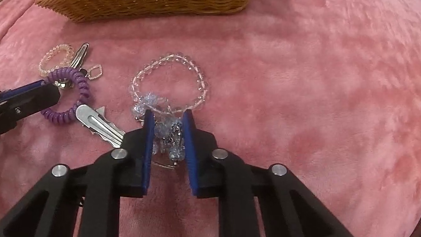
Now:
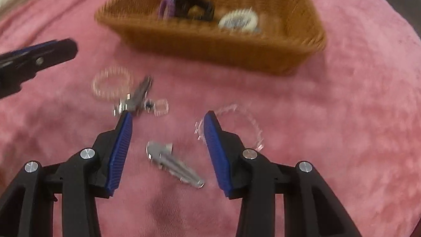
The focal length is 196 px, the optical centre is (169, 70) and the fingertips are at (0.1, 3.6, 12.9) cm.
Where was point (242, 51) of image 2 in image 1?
out of view
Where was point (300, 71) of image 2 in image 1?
[253, 6]
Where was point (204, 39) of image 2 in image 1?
out of view
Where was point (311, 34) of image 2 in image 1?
out of view
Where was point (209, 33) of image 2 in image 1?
out of view
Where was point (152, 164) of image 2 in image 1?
[85, 131]
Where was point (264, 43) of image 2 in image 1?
out of view
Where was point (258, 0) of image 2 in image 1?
out of view
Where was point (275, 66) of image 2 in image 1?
[219, 4]
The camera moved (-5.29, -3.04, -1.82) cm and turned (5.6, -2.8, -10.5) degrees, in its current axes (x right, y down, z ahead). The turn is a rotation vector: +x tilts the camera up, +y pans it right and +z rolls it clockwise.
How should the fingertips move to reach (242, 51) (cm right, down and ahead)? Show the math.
In image 1: out of view, so can't triangulate
Depth by eye ≈ 19.3 cm
Right of the camera ≈ 7.5 cm
Down from the camera ≈ -1.9 cm
From the fingertips = (right, down, depth) - fingertips = (7.5, -1.9, 19.3) - (0.1, 3.6, 12.9) = (7.4, -5.5, 6.4) cm
Between the fingers? no
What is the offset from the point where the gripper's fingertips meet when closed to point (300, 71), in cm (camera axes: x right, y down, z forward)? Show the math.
In image 1: (253, 6)
Lens distortion: too large to triangulate
Depth by eye ≈ 20.1 cm
Right of the camera ≈ 16.0 cm
Down from the camera ≈ 0.2 cm
From the fingertips = (right, down, depth) - fingertips = (16.0, 0.2, 20.1) - (0.1, 3.6, 12.9) = (15.9, -3.4, 7.2) cm
Between the fingers? no
